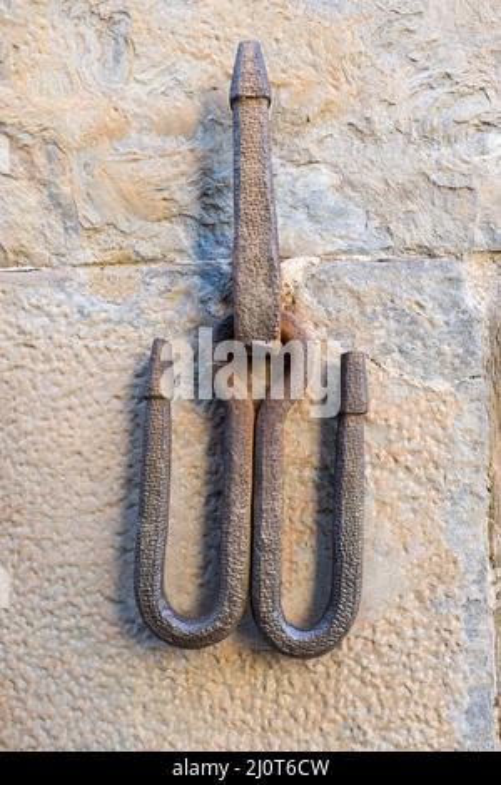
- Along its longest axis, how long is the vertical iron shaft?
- 21.1 cm
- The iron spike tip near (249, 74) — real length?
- 4.1 cm
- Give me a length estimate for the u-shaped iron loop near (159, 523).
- 21.3 cm
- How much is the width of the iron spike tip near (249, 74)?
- 2.4 cm
